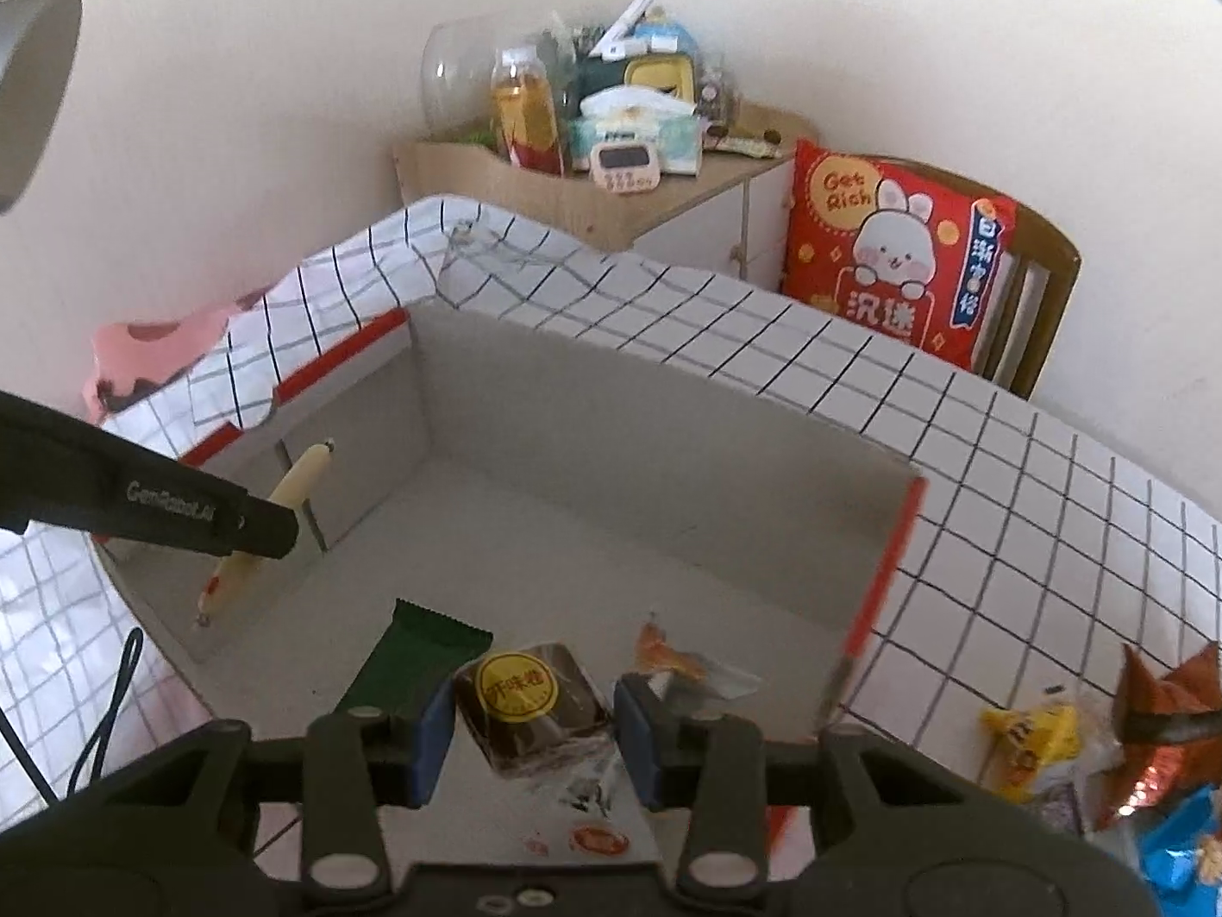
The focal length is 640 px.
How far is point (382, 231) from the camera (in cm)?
55.9
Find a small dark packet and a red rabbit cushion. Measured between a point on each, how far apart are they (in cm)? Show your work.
Small dark packet: pixel (533, 710), depth: about 13.1 cm
Red rabbit cushion: pixel (887, 250), depth: about 75.6 cm
Gap across the image: about 67.3 cm
Depth gap = 75.6 - 13.1 = 62.5 cm
Straight-line distance = sqrt(gap across the image^2 + depth gap^2) = sqrt(67.3^2 + 62.5^2) = 91.8 cm
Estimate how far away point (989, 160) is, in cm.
66.1
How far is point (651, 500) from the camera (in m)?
0.307
